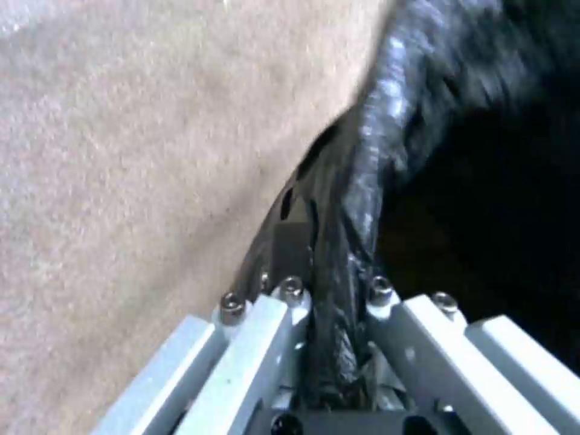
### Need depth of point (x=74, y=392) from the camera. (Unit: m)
0.245 m.

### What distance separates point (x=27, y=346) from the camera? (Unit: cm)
23.5 cm.

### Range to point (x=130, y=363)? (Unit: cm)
26.8 cm.

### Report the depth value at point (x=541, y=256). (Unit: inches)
8.2 in.

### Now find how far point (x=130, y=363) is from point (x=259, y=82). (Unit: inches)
11.0 in.

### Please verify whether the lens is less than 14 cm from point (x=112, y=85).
No.

